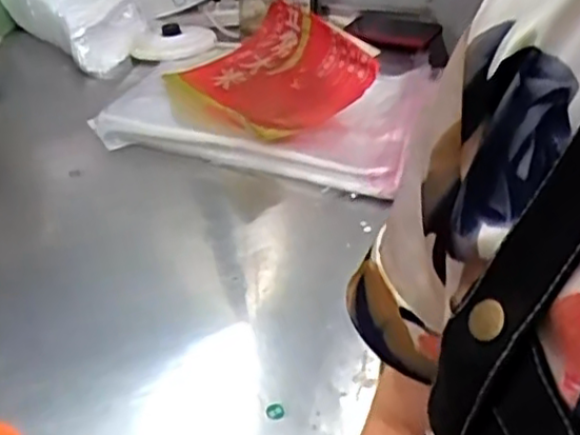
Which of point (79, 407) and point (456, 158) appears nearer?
point (456, 158)

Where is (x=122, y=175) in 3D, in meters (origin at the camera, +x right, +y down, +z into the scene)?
(-0.244, -0.062, 1.046)

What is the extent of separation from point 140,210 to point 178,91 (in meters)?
0.234

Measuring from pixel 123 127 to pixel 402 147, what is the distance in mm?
424

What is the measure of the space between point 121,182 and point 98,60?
0.391 m

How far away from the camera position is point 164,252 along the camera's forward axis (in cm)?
93.7

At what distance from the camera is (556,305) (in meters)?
0.245

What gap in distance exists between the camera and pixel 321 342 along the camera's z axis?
75.2 cm

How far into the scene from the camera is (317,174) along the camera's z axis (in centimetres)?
95.5

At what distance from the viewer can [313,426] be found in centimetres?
66.8

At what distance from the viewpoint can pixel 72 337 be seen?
29.75 inches

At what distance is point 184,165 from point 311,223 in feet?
0.809

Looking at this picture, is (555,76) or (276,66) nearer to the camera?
(555,76)

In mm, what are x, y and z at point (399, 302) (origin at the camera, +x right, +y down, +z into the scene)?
(55, 43, 360)

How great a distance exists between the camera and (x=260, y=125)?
995 mm

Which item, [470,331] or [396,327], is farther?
[396,327]

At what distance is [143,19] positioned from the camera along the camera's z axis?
1.311 meters

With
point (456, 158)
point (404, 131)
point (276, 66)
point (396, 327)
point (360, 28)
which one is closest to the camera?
point (456, 158)

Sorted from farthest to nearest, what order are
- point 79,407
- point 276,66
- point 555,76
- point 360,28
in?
point 360,28 > point 276,66 > point 79,407 > point 555,76

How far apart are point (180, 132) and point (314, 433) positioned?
0.533 m

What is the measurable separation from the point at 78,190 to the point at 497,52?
86.7cm

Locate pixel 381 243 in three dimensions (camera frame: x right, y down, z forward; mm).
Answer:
(48, 14, 373)

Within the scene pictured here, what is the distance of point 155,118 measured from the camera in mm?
1075
